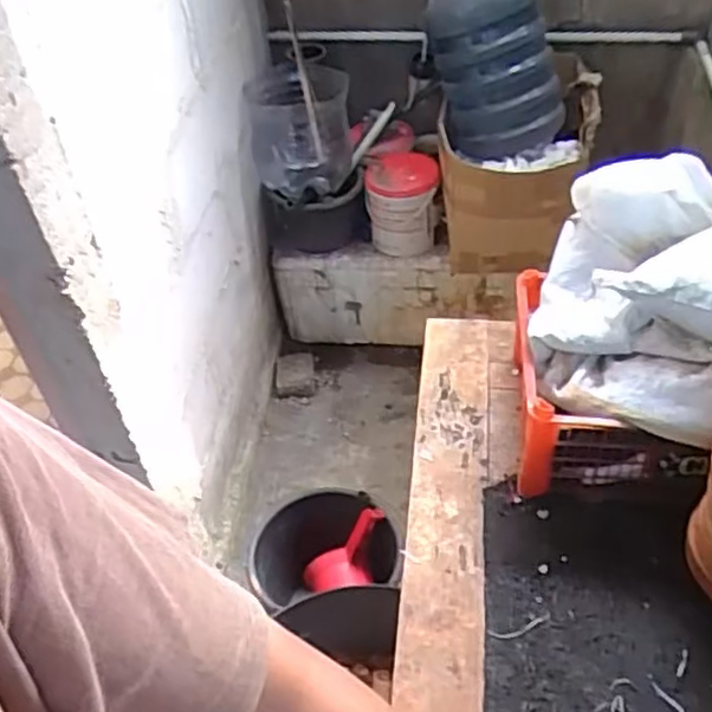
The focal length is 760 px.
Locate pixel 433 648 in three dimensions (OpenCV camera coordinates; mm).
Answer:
(80, 304, 784)

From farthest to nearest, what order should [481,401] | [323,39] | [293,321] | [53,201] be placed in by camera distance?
[293,321]
[323,39]
[481,401]
[53,201]

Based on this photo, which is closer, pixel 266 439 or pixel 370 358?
pixel 266 439

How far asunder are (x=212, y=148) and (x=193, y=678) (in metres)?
1.210

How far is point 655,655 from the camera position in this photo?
765mm

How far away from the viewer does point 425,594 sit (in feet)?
2.717

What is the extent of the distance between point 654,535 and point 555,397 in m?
0.187

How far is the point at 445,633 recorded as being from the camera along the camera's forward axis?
794 mm

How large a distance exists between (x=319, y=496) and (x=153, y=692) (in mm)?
1184

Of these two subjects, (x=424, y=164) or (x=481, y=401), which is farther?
(x=424, y=164)

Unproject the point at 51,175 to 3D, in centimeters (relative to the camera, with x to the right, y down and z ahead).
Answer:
(-36.0, -21.3, 90.4)

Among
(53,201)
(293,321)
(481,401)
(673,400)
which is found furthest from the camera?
(293,321)

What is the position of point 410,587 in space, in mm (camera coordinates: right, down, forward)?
(61, 256, 835)

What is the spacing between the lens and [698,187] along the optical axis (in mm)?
870

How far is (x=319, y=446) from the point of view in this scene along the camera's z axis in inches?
71.50

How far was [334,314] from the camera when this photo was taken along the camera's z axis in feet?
6.337

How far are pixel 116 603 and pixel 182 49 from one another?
1179 millimetres

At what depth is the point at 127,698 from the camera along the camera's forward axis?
0.967ft

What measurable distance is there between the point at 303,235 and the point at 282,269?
127 mm

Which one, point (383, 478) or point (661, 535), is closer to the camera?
point (661, 535)

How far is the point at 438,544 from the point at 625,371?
11.20 inches

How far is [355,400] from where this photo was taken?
191.8 cm

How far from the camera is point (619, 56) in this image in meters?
1.690
